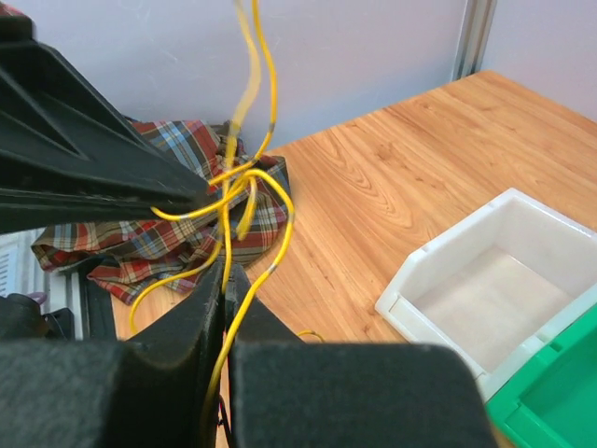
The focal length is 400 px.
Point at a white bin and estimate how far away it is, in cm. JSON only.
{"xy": [488, 291], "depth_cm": 41.5}
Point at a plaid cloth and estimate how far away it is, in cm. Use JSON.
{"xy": [150, 249], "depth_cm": 48.5}
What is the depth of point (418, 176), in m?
0.551
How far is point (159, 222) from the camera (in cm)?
47.7
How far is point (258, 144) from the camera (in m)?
0.676
